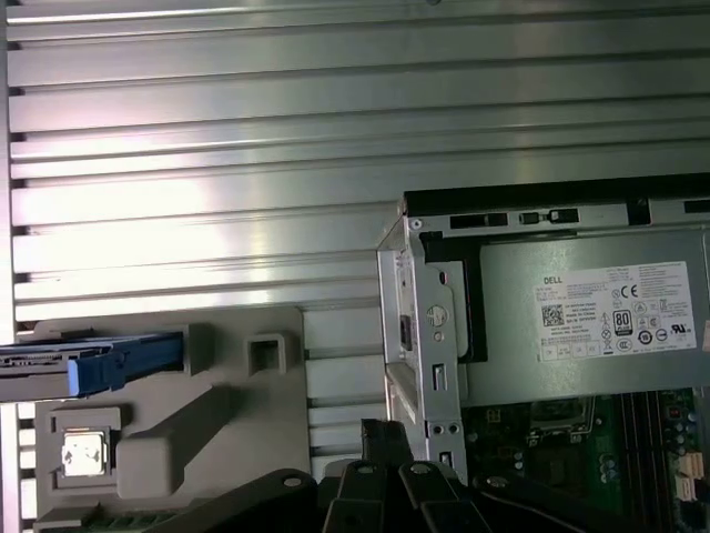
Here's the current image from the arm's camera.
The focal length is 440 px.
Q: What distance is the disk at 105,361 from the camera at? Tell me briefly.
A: The depth of the disk at 105,361 is 0.214 meters.
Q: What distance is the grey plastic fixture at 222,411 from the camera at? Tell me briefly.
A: The depth of the grey plastic fixture at 222,411 is 0.335 meters.
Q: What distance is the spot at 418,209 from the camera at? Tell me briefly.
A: The depth of the spot at 418,209 is 0.199 meters.
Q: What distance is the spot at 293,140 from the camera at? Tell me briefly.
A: The depth of the spot at 293,140 is 0.369 meters.
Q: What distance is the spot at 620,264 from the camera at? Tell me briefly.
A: The depth of the spot at 620,264 is 0.211 meters.
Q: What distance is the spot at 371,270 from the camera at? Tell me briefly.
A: The depth of the spot at 371,270 is 0.365 meters.
